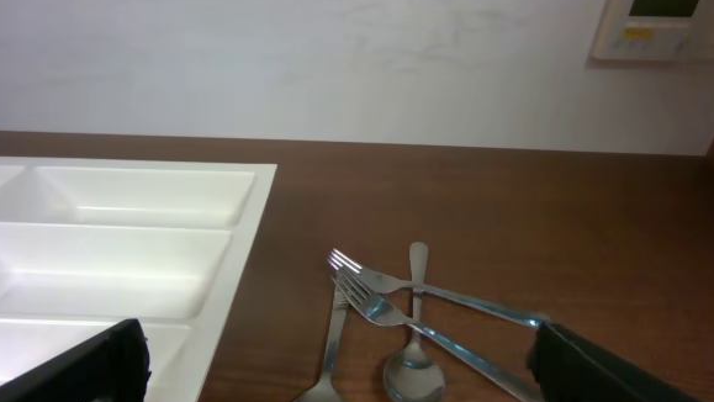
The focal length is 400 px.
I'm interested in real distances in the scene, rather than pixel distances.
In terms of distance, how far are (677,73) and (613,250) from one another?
311mm

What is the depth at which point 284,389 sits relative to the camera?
0.26m

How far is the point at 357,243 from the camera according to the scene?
0.40 metres

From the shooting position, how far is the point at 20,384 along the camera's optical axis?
61mm

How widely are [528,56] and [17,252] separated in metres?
0.61

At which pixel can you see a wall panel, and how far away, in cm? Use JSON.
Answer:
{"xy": [665, 10], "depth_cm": 50.2}

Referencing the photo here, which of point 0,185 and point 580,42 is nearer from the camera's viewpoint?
point 0,185

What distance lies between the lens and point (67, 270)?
1.123 ft

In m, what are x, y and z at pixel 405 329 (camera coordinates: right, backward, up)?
(0.037, -0.313, -0.100)

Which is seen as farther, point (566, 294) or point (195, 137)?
point (195, 137)

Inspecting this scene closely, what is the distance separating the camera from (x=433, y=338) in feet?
1.01

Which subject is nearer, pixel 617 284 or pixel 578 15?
pixel 617 284

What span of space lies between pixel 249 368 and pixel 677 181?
1.924 ft

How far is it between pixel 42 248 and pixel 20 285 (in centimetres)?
3.4

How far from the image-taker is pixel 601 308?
34.2 cm

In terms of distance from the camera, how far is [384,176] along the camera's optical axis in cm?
52.0

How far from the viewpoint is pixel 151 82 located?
0.56 m

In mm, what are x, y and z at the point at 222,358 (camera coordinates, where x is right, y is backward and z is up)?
(-96, -281, -112)
